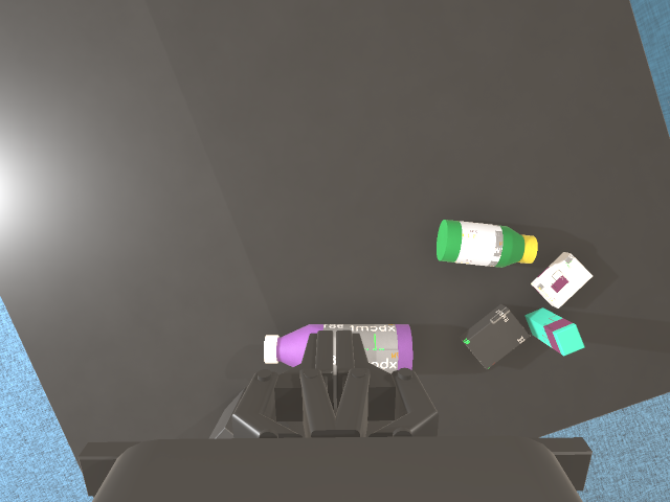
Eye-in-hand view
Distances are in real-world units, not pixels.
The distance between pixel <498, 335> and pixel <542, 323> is 4.6 centimetres.
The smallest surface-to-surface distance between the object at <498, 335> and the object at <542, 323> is 0.9 centimetres.
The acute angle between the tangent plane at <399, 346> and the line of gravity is 66 deg.
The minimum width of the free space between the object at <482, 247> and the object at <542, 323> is 6.0 centimetres.
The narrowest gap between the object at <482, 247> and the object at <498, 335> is 4.6 centimetres.
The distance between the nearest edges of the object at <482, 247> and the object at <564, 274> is 2.7 centimetres.
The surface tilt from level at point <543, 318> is 90 deg.
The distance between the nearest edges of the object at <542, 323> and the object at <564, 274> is 0.9 centimetres.
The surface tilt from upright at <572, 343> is 90 deg.
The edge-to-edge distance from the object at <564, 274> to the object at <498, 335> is 3.9 centimetres.
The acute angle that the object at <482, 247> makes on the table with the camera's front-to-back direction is 86 deg.
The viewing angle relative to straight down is 6 deg.
